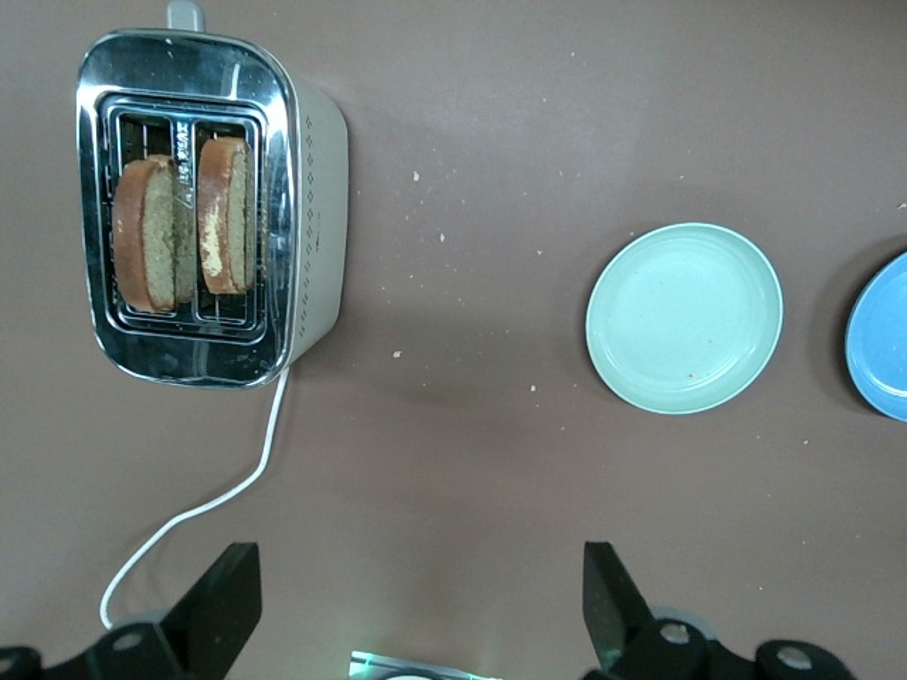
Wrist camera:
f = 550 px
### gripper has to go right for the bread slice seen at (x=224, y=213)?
nope

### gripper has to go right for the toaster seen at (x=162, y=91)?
nope

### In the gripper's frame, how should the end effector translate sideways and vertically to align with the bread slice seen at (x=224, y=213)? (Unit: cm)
left by 13.7 cm and up by 13.0 cm

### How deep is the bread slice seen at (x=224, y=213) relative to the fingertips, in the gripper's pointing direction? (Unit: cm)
19.2 cm

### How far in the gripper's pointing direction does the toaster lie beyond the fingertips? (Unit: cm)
21.5 cm

